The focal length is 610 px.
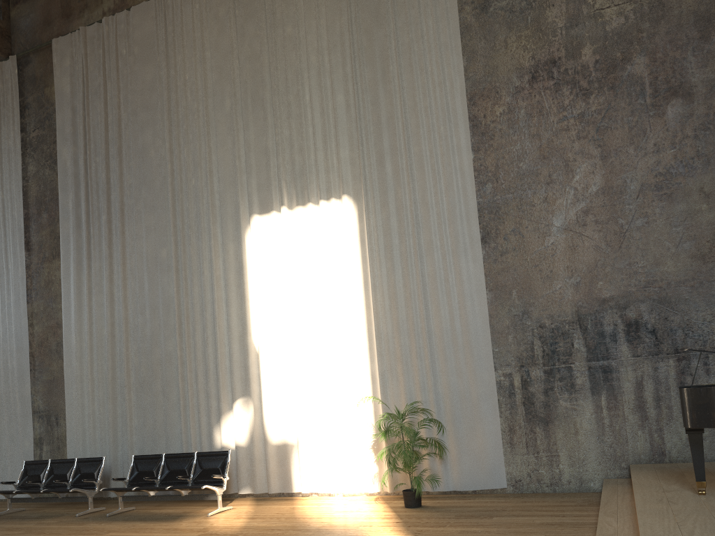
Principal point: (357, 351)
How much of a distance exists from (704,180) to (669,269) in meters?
1.13

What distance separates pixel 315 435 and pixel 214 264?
3.27m

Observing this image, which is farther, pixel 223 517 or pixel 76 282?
pixel 76 282

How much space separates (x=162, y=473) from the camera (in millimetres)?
9185

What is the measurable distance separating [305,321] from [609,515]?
5.19 m

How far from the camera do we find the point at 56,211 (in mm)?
11664

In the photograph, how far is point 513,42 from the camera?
8.41 meters

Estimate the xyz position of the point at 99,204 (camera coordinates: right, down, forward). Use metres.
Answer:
(-4.66, -2.64, 11.07)

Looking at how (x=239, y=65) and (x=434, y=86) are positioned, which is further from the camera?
(x=239, y=65)

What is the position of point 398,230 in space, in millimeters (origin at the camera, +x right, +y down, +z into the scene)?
(586, -1725, 8797)

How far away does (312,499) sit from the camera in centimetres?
904

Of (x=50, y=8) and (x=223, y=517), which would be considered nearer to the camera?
(x=223, y=517)

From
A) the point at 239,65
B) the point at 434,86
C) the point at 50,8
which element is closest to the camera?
the point at 434,86

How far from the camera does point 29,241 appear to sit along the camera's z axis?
11913 millimetres

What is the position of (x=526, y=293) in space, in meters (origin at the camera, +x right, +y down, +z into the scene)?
(2.26, -0.77, 8.20)

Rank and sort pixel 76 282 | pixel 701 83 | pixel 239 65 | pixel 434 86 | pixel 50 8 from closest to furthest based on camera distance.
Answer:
pixel 701 83, pixel 434 86, pixel 239 65, pixel 76 282, pixel 50 8

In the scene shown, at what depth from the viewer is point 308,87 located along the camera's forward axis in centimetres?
949

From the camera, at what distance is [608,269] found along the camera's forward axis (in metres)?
7.82

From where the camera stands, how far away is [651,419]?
7.55 m

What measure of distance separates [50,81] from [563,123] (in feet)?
31.8

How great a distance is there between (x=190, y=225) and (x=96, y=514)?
4.79 m

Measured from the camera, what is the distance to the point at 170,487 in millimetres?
8429

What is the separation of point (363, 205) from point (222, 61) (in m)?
3.67
